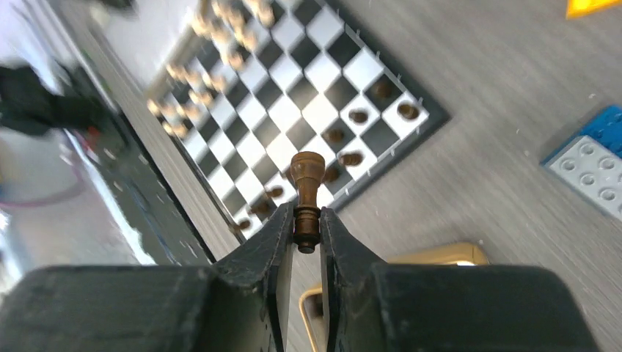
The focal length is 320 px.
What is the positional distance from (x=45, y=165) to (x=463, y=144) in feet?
2.408

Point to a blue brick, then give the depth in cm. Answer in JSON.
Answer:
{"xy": [607, 130], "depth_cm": 24.3}

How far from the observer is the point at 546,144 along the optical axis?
10.85 inches

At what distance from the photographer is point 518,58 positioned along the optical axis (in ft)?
0.919

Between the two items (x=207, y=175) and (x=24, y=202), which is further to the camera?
(x=24, y=202)

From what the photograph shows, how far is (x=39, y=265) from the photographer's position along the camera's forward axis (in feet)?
2.108

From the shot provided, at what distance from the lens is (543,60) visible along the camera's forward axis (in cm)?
27.3

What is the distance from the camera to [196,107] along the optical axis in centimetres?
41.9

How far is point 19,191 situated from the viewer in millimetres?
661

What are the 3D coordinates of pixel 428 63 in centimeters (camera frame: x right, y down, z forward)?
(11.4, -11.2, 31.2)

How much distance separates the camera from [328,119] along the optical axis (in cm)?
34.3

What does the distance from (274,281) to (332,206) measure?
0.276 metres

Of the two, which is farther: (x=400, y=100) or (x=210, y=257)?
(x=210, y=257)

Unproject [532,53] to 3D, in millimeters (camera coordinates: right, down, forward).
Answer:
(193, -109, 275)

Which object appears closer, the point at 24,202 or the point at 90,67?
the point at 90,67

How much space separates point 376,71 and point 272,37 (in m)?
0.132

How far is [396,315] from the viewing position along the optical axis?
0.103ft

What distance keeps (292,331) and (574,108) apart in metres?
0.378
